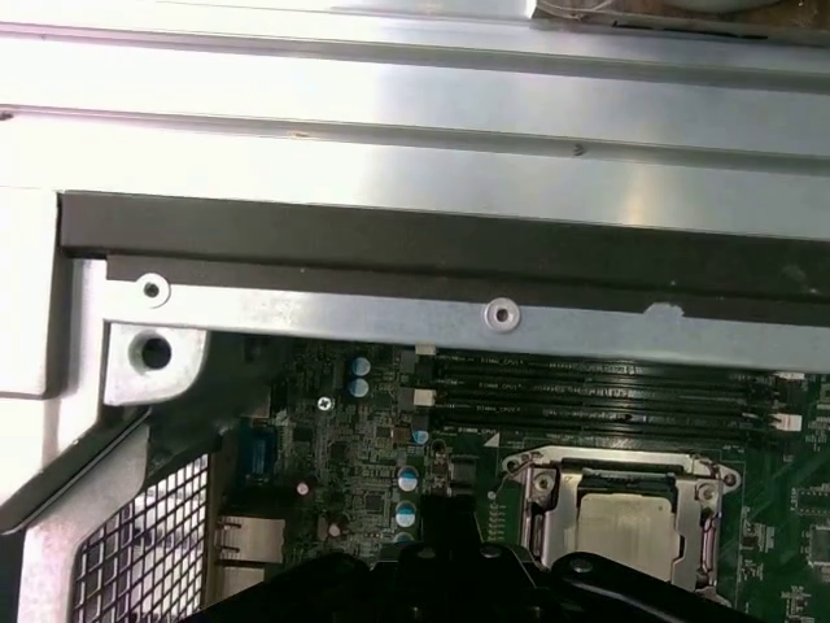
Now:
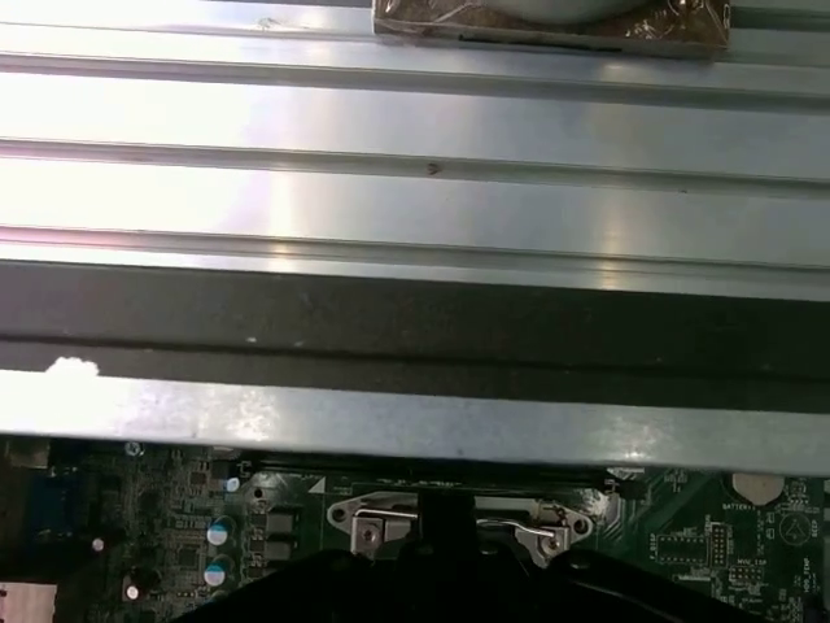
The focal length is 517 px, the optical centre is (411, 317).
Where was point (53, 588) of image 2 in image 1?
[281, 522]
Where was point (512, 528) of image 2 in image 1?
[672, 480]
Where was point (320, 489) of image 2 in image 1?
[495, 443]
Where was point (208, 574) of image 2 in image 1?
[400, 516]
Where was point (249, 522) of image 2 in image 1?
[430, 471]
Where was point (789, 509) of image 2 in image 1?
out of view
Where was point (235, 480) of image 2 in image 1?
[424, 433]
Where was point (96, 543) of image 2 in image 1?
[300, 487]
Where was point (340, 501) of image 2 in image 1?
[514, 454]
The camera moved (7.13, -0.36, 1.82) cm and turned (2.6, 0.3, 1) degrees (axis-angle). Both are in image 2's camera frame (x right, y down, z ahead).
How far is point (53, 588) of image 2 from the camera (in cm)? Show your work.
In image 1: (281, 522)
Lens distortion: small
Without the rotation = (281, 522) rotated by (-2.6, -0.3, -1) degrees = (279, 552)
Disparity in x = 279 - 53 = 226 px
Pixels from centre = 279 - 411 = -132 px
Depth = (focal length * move right - pixels from centre * move ahead) / disparity = (517 * 7.13 - (-132) * 1.82) / 226 = (3686.21 - (-240.24)) / 226 = 3926.45 / 226 = 17.4 cm
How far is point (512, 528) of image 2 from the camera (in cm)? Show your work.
In image 1: (672, 480)
Lens distortion: small
Without the rotation = (672, 480) rotated by (-2.6, -0.3, -1) degrees = (676, 501)
Disparity in x = 676 - 512 = 164 px
Pixels from centre = 676 - 411 = 265 px
Depth = (focal length * move right - pixels from centre * move ahead) / disparity = (517 * 7.13 - 265 * 1.82) / 164 = (3686.21 - 482.3) / 164 = 3203.91 / 164 = 19.5 cm
